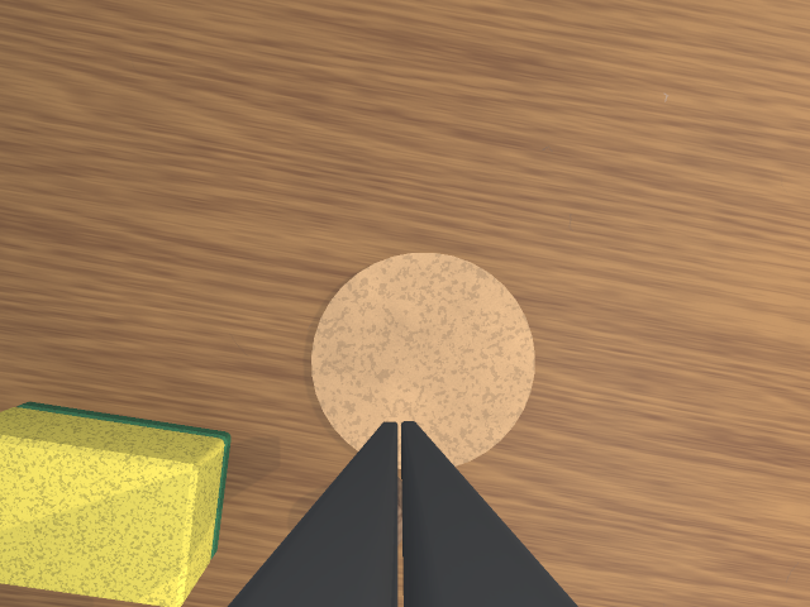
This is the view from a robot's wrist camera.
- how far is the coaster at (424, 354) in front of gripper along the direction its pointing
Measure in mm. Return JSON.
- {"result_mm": 46}
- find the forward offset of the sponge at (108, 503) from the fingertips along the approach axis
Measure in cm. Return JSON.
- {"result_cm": 2.0}
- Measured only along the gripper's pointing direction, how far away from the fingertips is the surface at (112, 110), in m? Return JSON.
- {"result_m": 0.050}
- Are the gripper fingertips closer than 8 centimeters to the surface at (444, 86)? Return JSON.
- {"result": false}
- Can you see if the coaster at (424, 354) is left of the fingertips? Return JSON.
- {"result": false}
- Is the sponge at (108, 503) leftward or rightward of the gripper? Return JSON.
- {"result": "left"}
